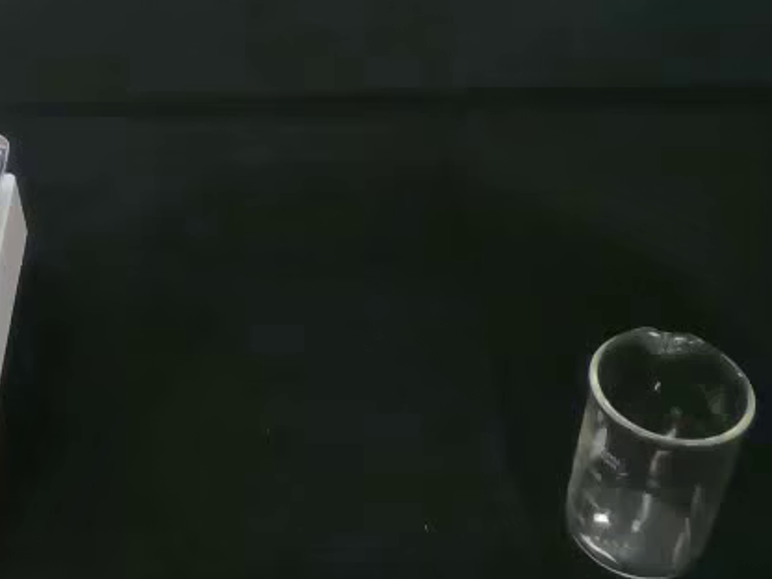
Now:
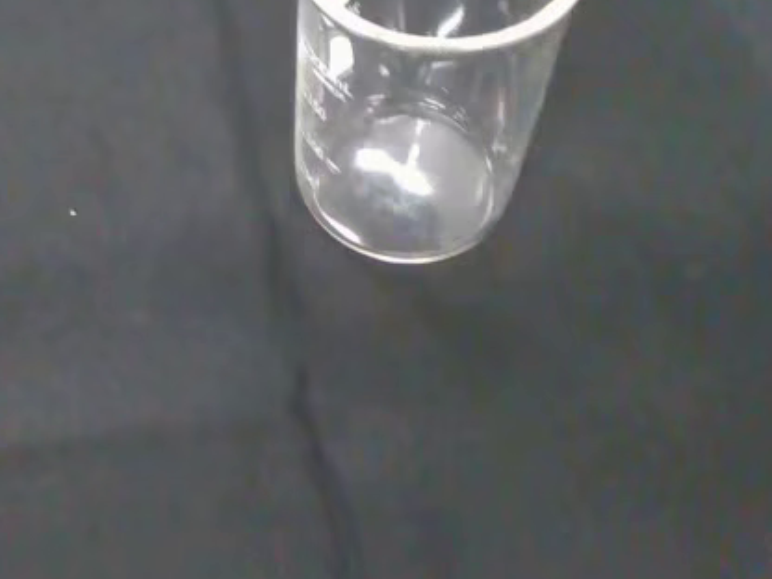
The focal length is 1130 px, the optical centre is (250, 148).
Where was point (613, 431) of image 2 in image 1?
out of view
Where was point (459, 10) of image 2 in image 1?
[674, 427]
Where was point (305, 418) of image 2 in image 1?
out of view
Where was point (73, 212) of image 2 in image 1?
[427, 528]
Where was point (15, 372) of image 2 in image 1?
out of view
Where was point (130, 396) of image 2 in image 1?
out of view
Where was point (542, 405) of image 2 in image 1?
out of view
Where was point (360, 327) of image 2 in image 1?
out of view
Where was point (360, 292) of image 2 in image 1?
out of view
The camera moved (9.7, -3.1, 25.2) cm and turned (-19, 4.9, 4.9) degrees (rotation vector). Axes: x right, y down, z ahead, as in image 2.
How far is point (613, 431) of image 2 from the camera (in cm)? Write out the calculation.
In image 1: out of view, so can't triangulate
Estimated depth ≈ 30.4 cm
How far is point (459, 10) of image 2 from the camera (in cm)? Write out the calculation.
In image 1: (674, 427)
Lens distortion: small
With the camera's turn undone = (674, 427) rotated by (19, -4.9, -4.9) degrees = (564, 13)
Disparity in x = 564 − 459 = 105 px
Pixels from centre = 564 − 250 = 314 px
Depth = (focal length × move right − pixels from centre × move ahead) ÷ disparity = (1130 × 9.7 − 314 × 25.2) ÷ 105 = (10961 − 7912.8) ÷ 105 = 3048.2 ÷ 105 = 29.0 cm
